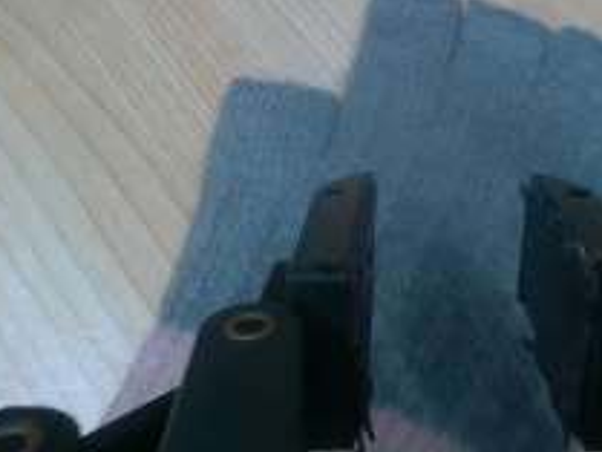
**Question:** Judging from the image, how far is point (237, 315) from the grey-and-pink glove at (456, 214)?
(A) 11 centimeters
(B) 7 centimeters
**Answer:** B

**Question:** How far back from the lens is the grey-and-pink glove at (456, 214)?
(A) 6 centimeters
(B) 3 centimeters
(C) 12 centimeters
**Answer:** C

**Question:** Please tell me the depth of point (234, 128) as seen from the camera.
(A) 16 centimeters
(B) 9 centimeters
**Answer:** A

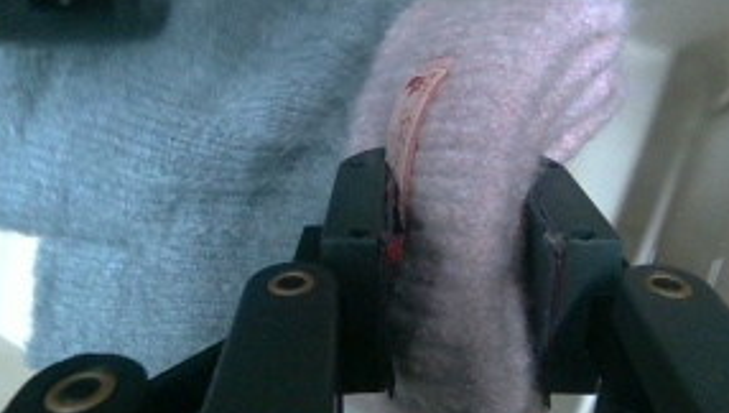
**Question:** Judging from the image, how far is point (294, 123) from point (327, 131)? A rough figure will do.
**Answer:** 1 centimeter

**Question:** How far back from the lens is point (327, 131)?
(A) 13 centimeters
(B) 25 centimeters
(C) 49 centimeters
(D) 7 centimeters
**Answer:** A

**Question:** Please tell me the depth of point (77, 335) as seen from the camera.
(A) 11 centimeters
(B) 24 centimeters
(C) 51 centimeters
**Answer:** A

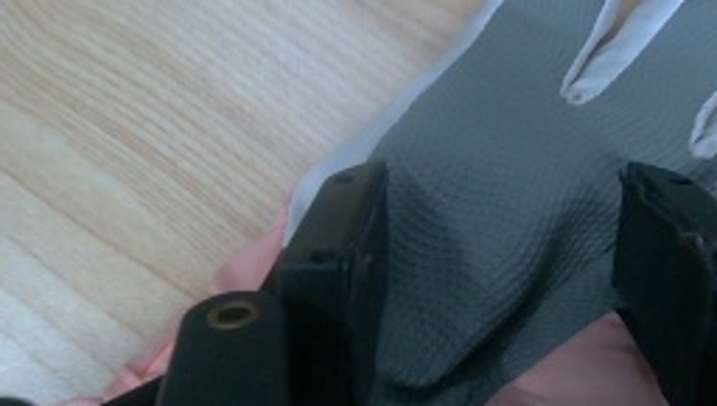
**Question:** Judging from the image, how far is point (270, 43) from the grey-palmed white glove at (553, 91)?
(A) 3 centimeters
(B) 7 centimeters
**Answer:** B

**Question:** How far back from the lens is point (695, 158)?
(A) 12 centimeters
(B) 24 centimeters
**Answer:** A

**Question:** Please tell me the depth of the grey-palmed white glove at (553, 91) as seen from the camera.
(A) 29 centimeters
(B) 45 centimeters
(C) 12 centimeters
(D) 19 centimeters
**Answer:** C

